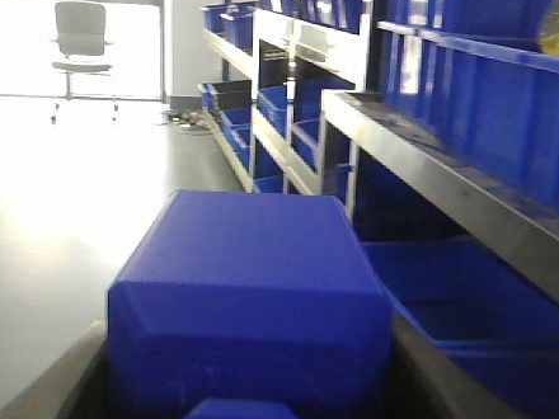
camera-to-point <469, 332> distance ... 5 feet.
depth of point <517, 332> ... 5 feet.
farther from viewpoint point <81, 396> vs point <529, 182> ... Point <529, 182>.
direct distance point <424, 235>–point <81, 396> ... 5 feet.
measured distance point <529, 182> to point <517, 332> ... 2 feet.
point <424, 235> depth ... 5 feet.
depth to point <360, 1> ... 5 feet.
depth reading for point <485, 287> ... 5 feet.
